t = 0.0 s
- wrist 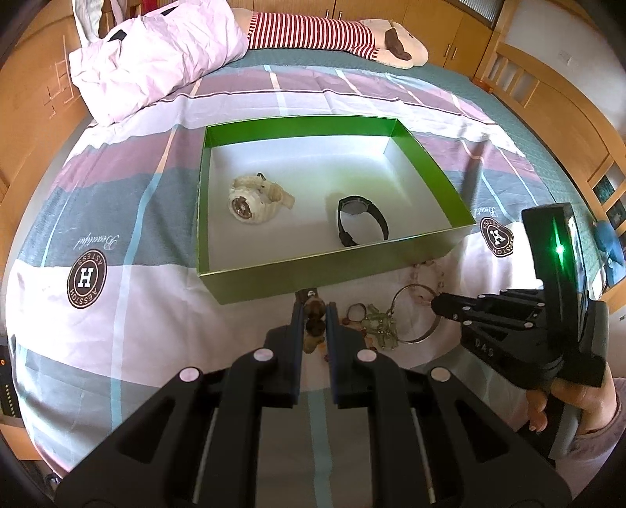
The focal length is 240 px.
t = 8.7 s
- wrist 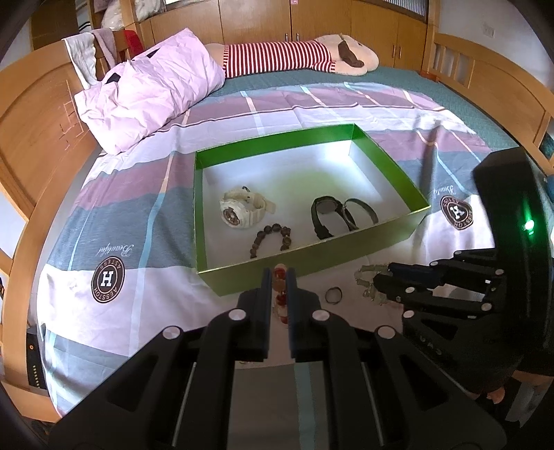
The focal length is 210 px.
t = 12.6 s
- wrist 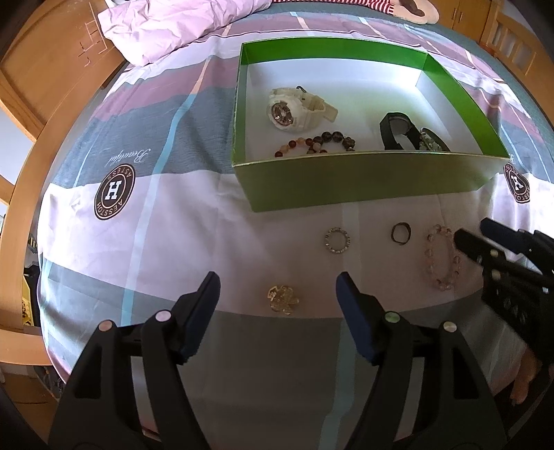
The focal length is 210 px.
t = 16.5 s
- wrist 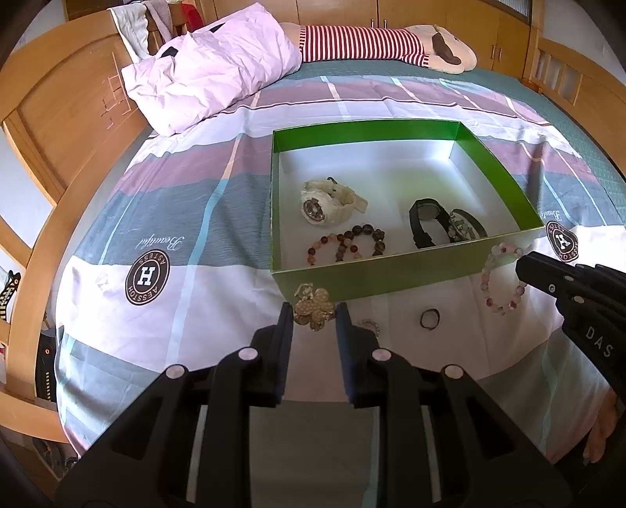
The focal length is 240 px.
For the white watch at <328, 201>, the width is 7.2 cm.
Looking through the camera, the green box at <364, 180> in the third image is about 15.1 cm away.
